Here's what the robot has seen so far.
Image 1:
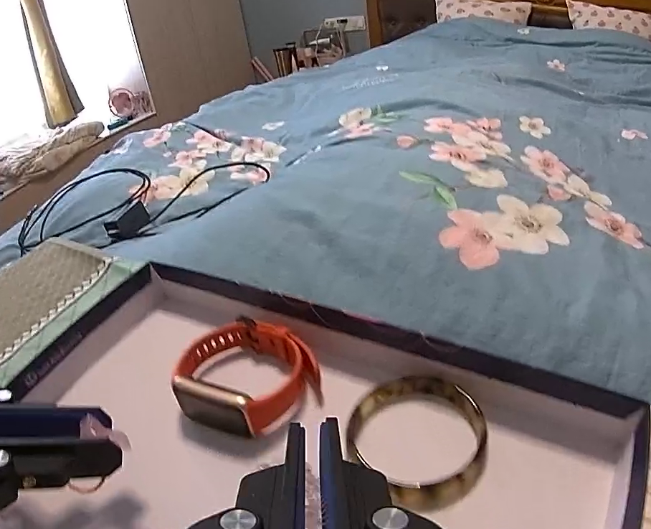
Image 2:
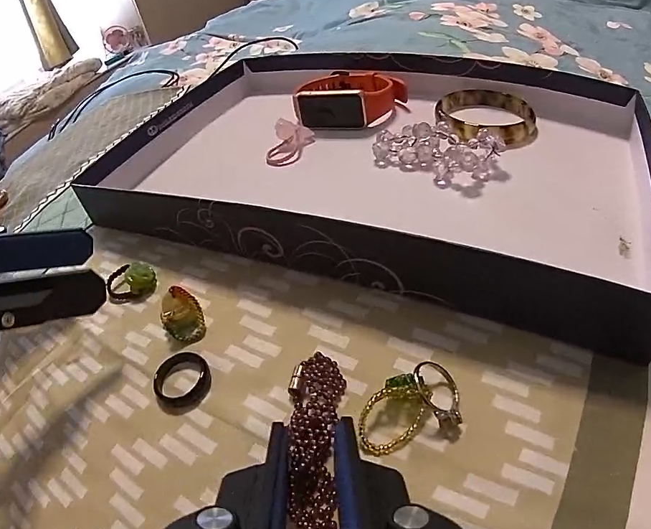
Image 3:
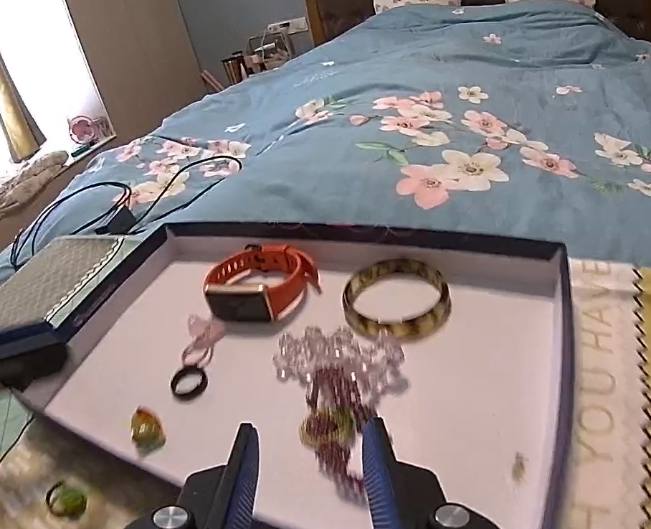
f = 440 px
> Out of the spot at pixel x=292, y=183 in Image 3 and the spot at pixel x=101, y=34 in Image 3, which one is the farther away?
My answer is the spot at pixel x=101, y=34 in Image 3.
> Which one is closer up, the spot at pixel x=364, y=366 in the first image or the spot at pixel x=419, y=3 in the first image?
Pretty sure it's the spot at pixel x=364, y=366 in the first image.
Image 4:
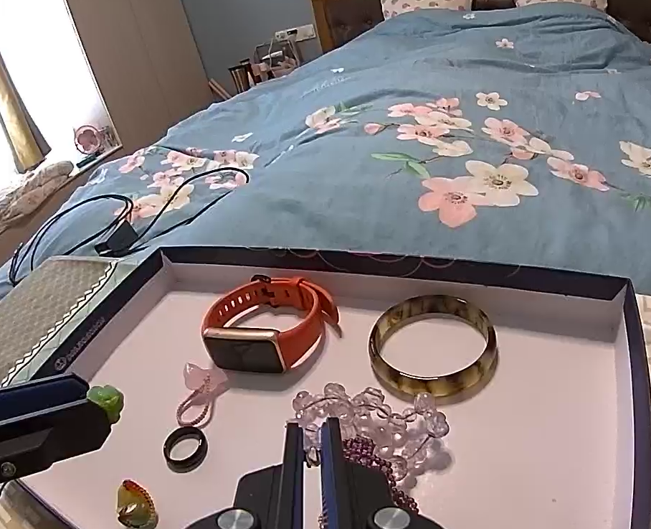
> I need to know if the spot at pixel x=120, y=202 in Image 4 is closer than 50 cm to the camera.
Nope.
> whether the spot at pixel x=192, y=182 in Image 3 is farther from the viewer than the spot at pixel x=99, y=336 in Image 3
Yep.
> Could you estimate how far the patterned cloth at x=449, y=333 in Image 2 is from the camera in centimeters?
Roughly 14.5 cm.
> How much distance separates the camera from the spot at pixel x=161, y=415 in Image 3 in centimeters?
The camera is 21.8 cm from the spot at pixel x=161, y=415 in Image 3.
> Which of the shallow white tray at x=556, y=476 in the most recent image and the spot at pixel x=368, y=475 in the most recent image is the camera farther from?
The shallow white tray at x=556, y=476 in the most recent image is the farther one.
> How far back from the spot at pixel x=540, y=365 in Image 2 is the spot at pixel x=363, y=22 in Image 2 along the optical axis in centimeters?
About 50.3 cm further away.
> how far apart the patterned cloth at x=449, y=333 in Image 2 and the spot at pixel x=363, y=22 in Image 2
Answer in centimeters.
My estimate is 63.9 cm.
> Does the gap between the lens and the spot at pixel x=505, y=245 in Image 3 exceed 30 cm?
Nope.
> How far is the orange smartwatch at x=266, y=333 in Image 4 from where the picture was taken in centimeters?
Close to 20.4 cm.
